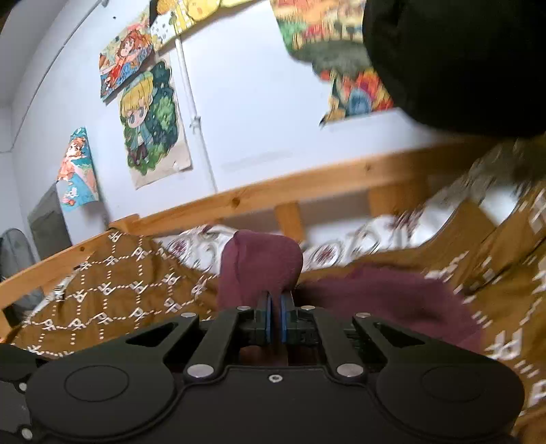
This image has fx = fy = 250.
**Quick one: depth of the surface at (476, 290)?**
7.4 inches

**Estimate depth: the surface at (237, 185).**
25.2 inches

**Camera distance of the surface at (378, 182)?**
17.9 inches

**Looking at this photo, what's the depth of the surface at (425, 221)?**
13.7 inches

